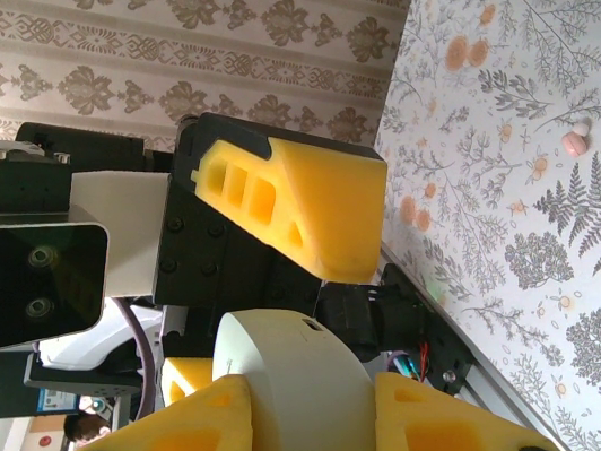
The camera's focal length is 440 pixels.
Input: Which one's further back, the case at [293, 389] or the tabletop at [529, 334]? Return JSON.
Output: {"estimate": "tabletop"}
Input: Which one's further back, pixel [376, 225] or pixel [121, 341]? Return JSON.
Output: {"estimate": "pixel [121, 341]"}
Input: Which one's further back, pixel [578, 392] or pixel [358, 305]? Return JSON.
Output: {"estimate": "pixel [358, 305]"}
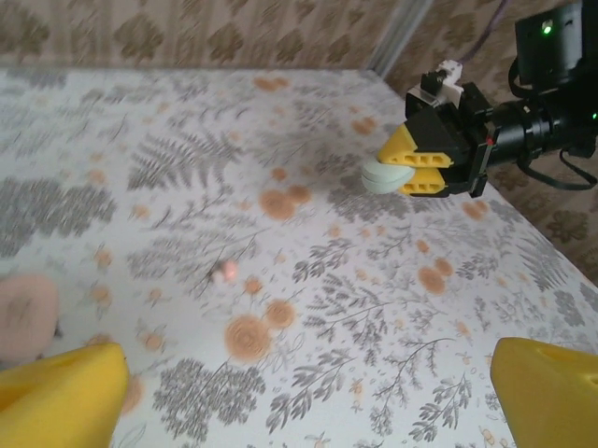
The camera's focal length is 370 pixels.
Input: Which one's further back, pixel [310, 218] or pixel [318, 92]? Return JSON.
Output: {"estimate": "pixel [318, 92]"}
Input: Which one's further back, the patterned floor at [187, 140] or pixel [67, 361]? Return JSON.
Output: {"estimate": "patterned floor at [187, 140]"}
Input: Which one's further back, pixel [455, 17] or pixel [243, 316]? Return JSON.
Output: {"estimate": "pixel [455, 17]"}
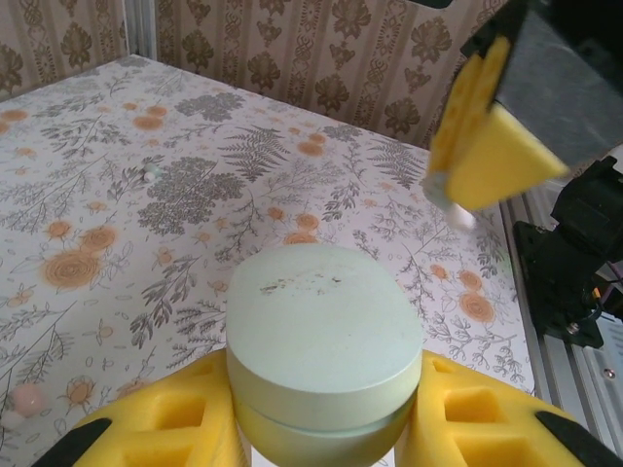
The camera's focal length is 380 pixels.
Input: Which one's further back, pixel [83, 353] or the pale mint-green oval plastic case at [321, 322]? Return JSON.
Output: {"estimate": "pixel [83, 353]"}
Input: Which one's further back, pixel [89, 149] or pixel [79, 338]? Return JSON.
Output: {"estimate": "pixel [89, 149]"}
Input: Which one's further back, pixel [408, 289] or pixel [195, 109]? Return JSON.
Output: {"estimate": "pixel [195, 109]"}
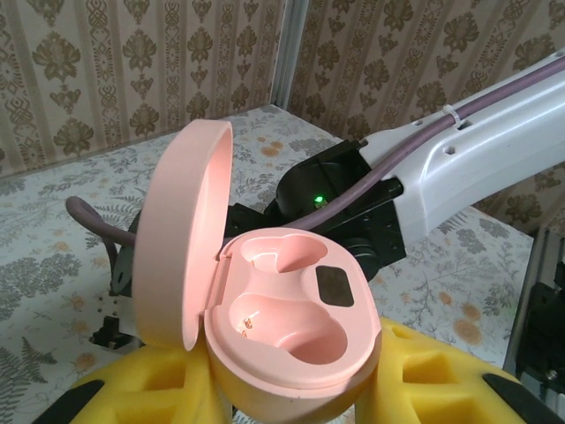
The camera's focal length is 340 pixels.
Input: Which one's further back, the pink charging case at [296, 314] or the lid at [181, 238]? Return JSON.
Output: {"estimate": "pink charging case"}
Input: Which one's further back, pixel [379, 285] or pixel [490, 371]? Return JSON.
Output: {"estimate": "pixel [379, 285]"}
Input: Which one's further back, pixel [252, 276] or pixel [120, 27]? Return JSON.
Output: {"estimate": "pixel [120, 27]"}
